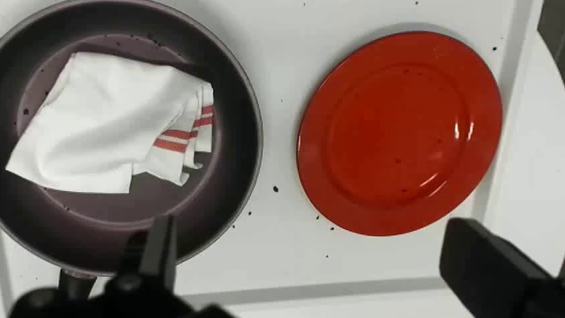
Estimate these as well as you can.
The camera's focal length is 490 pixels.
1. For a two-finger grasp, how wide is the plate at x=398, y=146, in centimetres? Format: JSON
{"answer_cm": 25.9}
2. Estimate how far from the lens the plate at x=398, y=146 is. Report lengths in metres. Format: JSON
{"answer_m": 0.612}
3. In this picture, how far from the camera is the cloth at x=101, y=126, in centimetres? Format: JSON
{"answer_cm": 53.9}
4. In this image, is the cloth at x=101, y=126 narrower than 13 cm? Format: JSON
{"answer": false}
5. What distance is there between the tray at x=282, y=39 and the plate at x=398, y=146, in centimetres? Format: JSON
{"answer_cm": 20.1}
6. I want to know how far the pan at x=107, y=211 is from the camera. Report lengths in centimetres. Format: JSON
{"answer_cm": 59.5}
